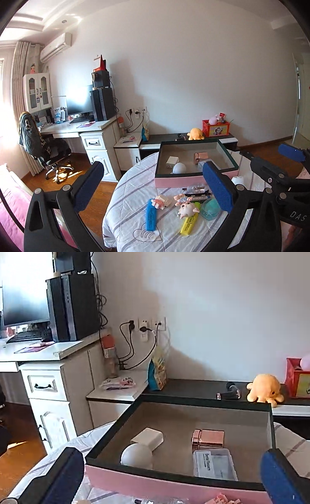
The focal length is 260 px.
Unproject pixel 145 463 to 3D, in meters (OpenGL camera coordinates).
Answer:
(-0.015, -0.123, -0.359)

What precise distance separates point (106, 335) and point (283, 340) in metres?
1.057

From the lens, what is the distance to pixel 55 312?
131.9cm

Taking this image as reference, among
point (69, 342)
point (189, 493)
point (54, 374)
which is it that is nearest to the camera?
point (189, 493)

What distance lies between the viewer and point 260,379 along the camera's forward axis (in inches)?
48.26

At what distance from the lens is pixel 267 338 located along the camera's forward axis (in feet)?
4.526

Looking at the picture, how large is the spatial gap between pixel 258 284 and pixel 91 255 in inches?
41.01

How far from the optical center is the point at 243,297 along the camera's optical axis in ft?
4.421

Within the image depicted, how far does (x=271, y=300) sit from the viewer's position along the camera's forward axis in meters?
1.302

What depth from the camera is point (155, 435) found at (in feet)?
1.540

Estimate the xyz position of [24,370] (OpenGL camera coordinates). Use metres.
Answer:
(-0.696, 0.045, -1.266)

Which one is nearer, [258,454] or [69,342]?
[258,454]

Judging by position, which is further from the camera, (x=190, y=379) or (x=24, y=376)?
(x=190, y=379)

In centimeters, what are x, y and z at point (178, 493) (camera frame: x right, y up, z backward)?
(3.1, -15.7, -32.8)

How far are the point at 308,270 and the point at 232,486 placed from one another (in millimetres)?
1379

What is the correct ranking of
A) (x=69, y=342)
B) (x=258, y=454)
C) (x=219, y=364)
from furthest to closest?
(x=219, y=364) > (x=69, y=342) > (x=258, y=454)

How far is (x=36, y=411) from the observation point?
1.362 meters

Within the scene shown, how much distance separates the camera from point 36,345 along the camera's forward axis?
1401 millimetres

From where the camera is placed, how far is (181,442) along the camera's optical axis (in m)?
0.478

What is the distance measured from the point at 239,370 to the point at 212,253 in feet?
2.313

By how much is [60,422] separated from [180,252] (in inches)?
45.70

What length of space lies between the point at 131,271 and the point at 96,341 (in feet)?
1.550

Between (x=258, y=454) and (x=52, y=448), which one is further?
(x=52, y=448)
